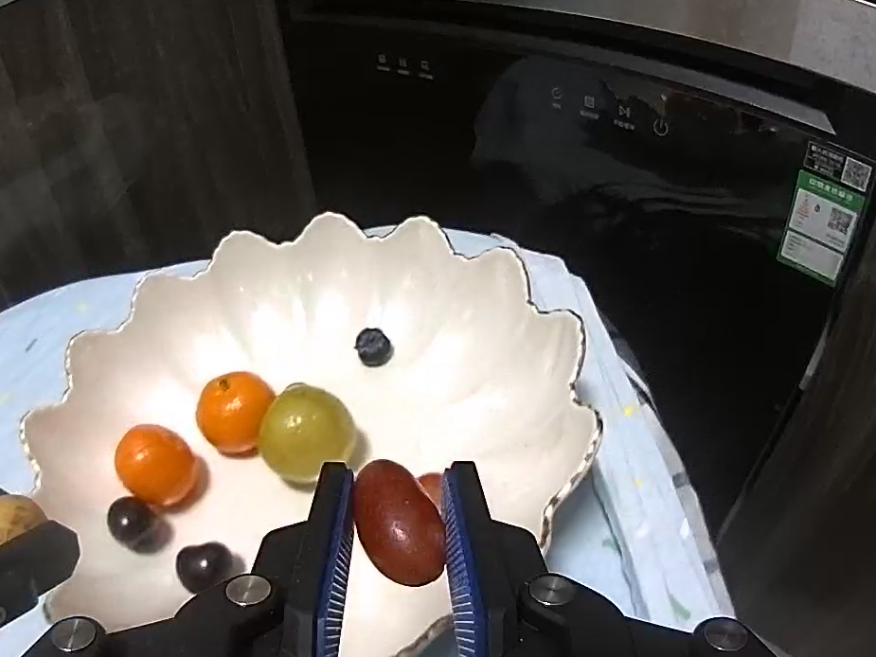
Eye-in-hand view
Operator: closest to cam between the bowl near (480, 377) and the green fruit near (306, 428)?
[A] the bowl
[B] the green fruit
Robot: [B]
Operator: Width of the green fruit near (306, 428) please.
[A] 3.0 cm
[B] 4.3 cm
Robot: [B]
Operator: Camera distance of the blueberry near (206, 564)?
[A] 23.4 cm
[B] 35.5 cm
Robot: [A]
